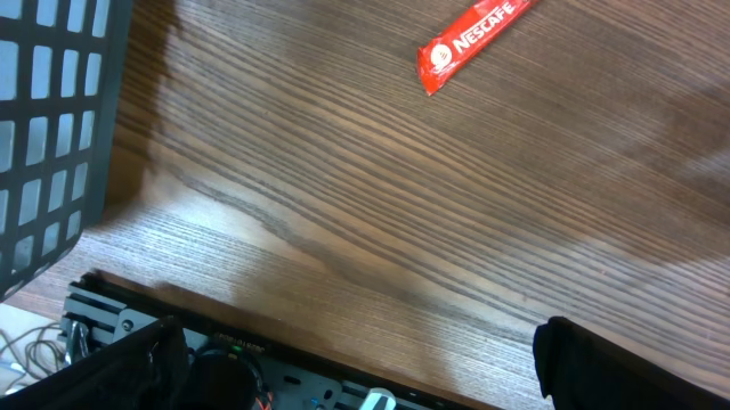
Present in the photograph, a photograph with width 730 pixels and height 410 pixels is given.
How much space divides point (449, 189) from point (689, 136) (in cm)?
19.5

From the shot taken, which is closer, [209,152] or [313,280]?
[209,152]

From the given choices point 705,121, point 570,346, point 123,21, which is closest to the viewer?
point 570,346

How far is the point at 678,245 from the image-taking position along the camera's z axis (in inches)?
12.57

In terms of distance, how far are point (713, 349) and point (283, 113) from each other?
449 mm

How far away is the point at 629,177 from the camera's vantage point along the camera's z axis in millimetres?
303

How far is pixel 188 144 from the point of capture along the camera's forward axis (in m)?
0.298

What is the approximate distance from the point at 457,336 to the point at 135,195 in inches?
12.26

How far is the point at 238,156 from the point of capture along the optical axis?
0.300 m

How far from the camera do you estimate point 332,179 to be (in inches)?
12.01

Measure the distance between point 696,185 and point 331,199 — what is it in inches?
11.97

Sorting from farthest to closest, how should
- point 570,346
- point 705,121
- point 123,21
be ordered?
point 705,121
point 123,21
point 570,346

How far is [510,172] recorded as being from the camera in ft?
0.993

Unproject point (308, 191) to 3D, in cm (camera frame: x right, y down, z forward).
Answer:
(-4.8, -1.1, 30.8)

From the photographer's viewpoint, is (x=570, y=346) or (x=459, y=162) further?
(x=459, y=162)

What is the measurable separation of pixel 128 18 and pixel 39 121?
116 mm

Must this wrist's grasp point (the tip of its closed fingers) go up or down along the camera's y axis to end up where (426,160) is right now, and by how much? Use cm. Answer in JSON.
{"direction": "up", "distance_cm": 7.0}

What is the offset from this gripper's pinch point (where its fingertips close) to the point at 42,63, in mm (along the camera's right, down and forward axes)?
(-163, -106, 91)

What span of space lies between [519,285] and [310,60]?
0.260 m

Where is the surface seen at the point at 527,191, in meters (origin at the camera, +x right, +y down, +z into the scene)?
(0.134, -0.011, 0.307)

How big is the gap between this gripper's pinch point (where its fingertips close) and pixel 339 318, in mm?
256

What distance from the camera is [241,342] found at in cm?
32.4

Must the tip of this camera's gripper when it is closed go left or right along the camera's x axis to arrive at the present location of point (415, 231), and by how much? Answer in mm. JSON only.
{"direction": "right", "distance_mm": 43}

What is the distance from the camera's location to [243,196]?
0.309 metres

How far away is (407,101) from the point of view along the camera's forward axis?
288 millimetres

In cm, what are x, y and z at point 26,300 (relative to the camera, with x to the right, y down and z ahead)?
(-31.2, 8.7, 33.6)

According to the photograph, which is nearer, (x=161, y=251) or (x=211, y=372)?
(x=211, y=372)
